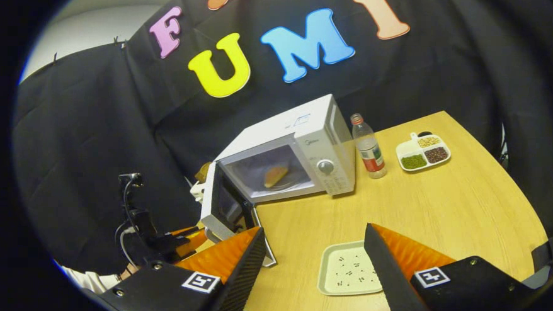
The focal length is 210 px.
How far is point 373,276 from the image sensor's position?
29.4cm

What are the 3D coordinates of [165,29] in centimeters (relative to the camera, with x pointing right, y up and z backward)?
(-69.8, 80.0, -82.7)

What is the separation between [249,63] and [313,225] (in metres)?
0.79

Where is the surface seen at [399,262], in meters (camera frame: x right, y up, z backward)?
(0.062, -0.068, -0.080)

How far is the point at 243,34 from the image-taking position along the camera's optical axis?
2.509ft

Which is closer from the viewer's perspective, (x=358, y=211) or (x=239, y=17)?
(x=358, y=211)

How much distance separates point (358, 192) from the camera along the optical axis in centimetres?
53.4

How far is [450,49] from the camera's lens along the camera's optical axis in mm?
507

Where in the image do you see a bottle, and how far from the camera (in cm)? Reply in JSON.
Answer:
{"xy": [368, 148], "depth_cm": 49.3}

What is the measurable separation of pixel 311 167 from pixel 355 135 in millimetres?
161

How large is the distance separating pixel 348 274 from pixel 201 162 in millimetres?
1012

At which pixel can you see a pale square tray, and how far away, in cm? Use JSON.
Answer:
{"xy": [349, 269], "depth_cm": 34.1}

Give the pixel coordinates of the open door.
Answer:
(228, 204)

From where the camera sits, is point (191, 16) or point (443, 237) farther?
point (191, 16)

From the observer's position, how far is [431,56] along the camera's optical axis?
567 mm

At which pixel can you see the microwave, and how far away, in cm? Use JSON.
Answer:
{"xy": [310, 135], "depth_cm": 47.3}

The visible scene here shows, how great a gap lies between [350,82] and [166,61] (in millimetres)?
1008

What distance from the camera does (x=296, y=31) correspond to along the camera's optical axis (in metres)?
0.71

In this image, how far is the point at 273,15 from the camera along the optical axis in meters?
0.69

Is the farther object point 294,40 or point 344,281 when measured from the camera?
point 294,40

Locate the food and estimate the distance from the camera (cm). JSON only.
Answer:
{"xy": [275, 175], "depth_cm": 75.5}

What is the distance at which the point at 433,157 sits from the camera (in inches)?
17.57
